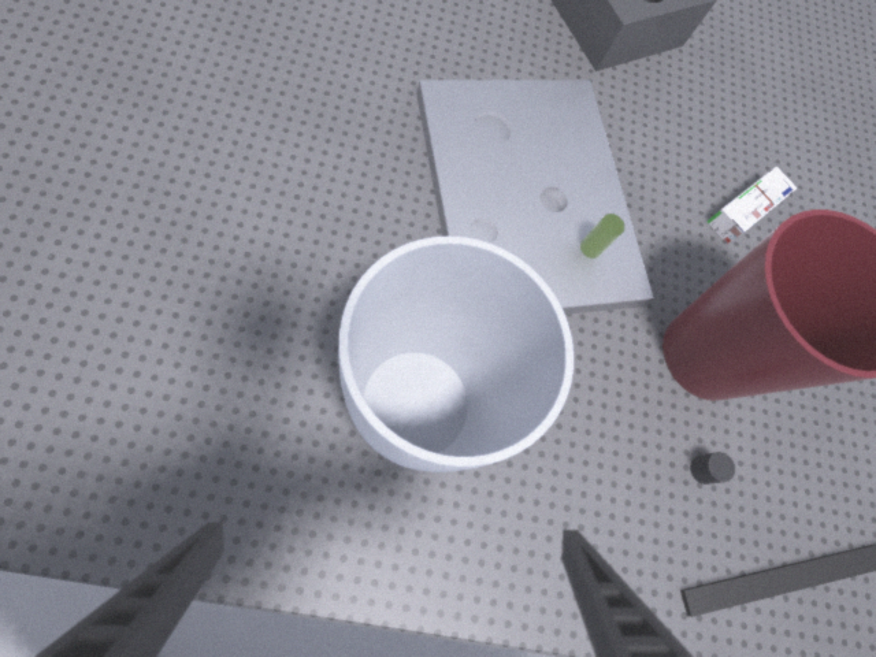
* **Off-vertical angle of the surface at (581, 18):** 0°
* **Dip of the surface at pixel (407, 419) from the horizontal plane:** 0°
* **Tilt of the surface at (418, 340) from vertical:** 12°
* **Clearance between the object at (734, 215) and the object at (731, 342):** 5.3 centimeters
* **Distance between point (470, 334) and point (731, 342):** 13.1 centimeters
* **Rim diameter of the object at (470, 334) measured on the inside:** 8.3 centimeters
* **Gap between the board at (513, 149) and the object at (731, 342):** 1.8 centimeters
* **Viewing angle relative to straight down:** 22°
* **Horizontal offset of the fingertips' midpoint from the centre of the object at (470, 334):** 7.5 centimeters
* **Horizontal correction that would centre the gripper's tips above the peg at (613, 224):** 21.6 centimeters
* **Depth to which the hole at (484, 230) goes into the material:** 0.4 centimeters
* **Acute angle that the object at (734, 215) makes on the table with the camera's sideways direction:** 39°
